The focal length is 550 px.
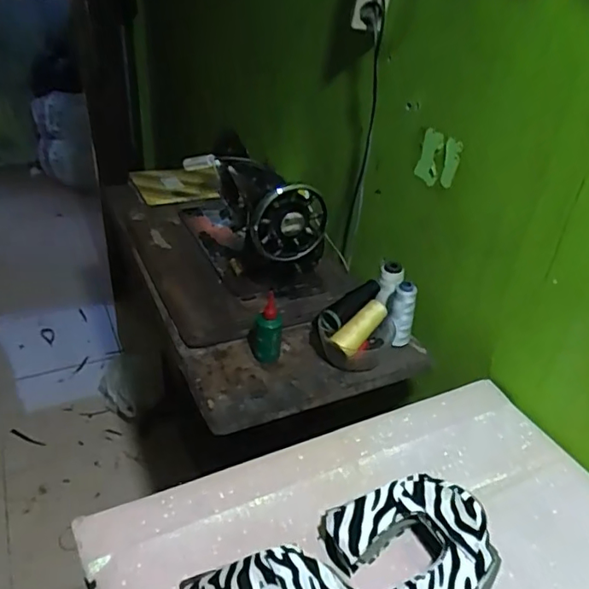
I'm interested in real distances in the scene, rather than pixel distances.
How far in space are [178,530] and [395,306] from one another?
1.545 ft

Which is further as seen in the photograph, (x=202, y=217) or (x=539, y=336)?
(x=202, y=217)

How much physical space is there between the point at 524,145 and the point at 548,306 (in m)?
0.213

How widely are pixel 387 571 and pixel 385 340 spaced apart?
0.371m

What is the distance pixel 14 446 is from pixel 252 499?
125.6cm

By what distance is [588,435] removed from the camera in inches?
28.01

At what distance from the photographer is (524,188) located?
728mm

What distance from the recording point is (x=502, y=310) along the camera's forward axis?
2.742ft

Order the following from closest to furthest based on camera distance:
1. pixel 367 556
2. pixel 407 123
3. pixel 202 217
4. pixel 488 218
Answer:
pixel 367 556 → pixel 488 218 → pixel 407 123 → pixel 202 217

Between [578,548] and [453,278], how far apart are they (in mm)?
457

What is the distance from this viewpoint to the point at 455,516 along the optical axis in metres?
0.588

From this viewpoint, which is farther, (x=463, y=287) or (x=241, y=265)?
(x=241, y=265)

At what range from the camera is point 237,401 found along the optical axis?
0.807 m

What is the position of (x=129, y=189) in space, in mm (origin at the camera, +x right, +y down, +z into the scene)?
(-403, -255, 1345)

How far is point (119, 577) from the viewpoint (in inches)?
22.64

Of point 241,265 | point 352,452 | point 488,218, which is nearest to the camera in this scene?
point 352,452

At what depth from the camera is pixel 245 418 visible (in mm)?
780

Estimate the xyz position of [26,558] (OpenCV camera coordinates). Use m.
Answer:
(-0.664, 0.654, 1.363)

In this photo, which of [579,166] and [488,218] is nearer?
[579,166]

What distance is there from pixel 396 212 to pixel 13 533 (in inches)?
49.54

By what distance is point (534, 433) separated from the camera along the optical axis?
2.529 ft

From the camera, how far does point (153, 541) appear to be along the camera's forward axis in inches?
23.87

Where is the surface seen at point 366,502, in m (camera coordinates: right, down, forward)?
(0.081, 0.232, 0.615)
